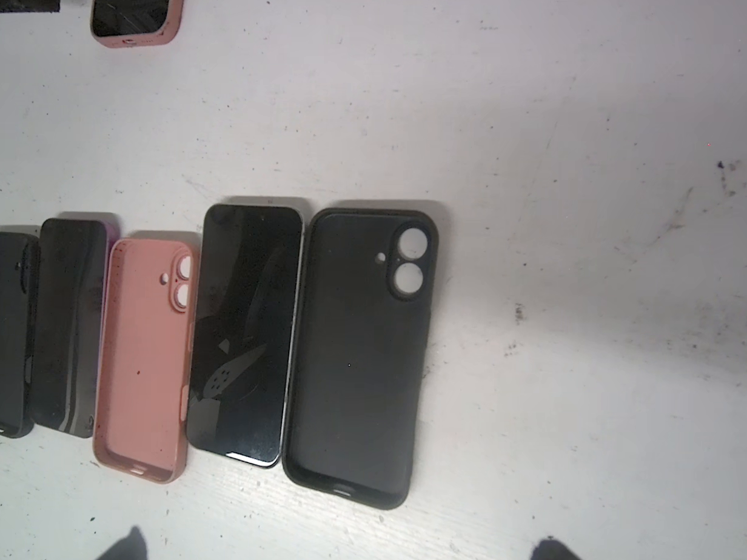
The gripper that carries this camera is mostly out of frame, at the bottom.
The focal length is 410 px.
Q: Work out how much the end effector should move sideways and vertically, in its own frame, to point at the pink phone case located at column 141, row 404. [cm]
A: 13.1 cm to the left and 8.6 cm down
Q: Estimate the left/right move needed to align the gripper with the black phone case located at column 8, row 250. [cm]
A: 25.6 cm to the left
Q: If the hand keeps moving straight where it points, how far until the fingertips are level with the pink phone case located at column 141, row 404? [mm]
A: about 170 mm
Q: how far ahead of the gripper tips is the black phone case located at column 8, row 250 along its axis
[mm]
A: about 257 mm
